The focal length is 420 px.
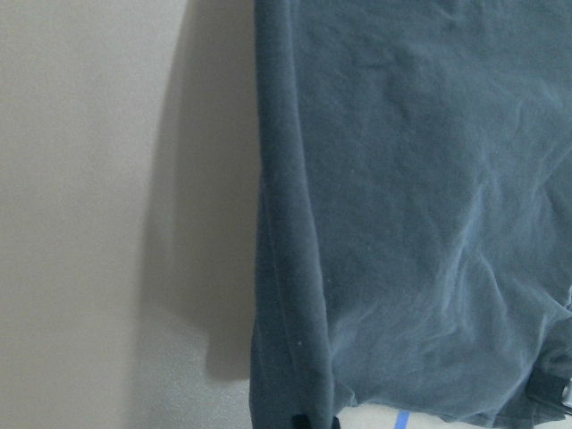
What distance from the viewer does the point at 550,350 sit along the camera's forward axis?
32.2cm

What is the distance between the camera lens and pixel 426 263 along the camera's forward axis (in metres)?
0.229

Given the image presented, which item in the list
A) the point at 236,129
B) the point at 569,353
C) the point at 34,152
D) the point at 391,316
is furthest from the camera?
the point at 569,353

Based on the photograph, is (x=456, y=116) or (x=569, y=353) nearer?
(x=456, y=116)

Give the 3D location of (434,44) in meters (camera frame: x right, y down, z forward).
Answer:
(0.082, -0.095, 0.229)

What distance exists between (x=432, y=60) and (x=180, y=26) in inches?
5.43

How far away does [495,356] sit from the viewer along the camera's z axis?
291 millimetres

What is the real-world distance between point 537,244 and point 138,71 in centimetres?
28.5

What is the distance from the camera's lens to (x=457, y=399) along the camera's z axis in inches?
11.04

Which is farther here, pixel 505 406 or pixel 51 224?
pixel 505 406

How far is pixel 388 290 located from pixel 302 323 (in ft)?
0.244

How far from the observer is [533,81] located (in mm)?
276

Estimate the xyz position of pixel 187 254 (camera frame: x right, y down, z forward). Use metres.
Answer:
(-0.041, 0.016, 0.174)

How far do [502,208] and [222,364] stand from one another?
201mm

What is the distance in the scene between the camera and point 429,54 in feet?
0.745

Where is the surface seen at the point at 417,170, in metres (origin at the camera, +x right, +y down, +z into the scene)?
(0.071, -0.025, 0.225)

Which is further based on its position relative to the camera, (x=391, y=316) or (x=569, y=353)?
(x=569, y=353)

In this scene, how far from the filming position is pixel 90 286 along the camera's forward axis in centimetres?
15.6

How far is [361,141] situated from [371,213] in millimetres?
36

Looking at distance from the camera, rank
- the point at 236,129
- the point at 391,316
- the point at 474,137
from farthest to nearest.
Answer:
the point at 474,137 > the point at 391,316 > the point at 236,129

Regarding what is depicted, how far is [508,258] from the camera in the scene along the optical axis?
0.283m

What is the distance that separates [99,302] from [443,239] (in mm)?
178

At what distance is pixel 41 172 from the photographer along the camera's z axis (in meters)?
0.145
